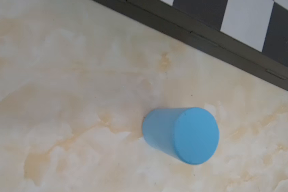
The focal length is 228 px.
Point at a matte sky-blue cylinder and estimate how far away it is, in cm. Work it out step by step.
Pixel: (180, 134)
Opposite edges: (180, 108), (180, 159)
Size in the image = 159 − 108 = 51 px
Real size ≈ 2.6 cm
Distance from the camera = focal length × real size ÷ size in the image = 228 × 2.6 ÷ 51 = 11.6 cm
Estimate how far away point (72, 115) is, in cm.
15.7
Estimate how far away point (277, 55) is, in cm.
16.6
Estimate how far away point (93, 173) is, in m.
0.163
